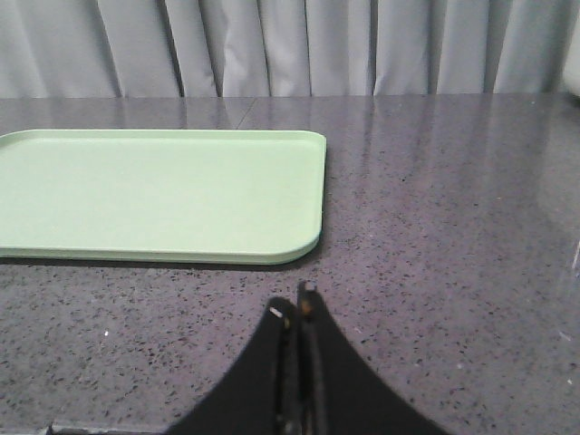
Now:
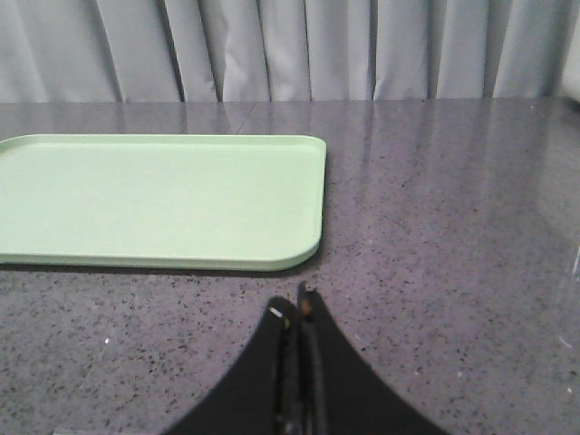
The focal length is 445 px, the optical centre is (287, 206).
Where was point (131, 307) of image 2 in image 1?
[131, 300]
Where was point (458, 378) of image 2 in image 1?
[457, 370]
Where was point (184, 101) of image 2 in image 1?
[183, 96]
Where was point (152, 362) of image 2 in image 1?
[152, 354]
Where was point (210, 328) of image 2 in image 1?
[210, 321]
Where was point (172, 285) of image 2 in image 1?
[172, 278]
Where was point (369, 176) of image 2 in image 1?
[369, 171]
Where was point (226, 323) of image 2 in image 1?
[225, 316]
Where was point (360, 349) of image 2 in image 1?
[359, 342]
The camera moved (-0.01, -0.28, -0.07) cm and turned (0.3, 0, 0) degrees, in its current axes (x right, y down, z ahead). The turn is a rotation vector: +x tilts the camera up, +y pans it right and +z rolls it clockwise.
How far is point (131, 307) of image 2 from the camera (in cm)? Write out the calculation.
Match in image 1: (131, 300)
Lens distortion: small
Without the rotation = (131, 300) rotated by (-0.3, 0, 0) degrees = (131, 302)
Shift in y = 302 - 307 = -5 px, too small to triangulate
Estimated depth ~ 26.2 cm
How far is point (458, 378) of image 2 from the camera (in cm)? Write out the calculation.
Match in image 1: (457, 370)
Lens distortion: small
Without the rotation = (457, 370) rotated by (-0.3, 0, 0) degrees = (457, 373)
Shift in y = 373 - 378 = -5 px, too small to triangulate
Estimated depth ~ 20.7 cm
